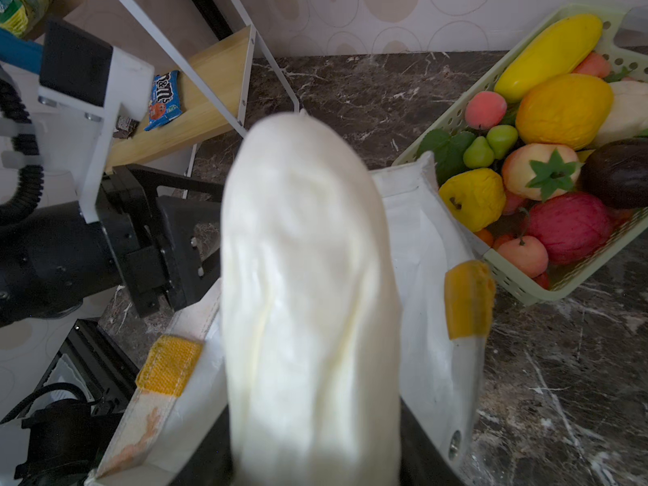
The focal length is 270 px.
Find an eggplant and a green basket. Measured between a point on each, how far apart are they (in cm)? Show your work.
Eggplant: at (631, 171), depth: about 23.3 cm
Green basket: at (574, 274), depth: about 24.6 cm
Difference across the image: about 9.2 cm
Depth difference = 24.6 - 23.3 = 1.3 cm
Straight-line distance = sqrt(difference across the image^2 + depth difference^2) = sqrt(9.2^2 + 1.3^2) = 9.3 cm
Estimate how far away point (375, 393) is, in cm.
6.6
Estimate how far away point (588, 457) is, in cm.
24.8
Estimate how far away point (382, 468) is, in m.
0.063
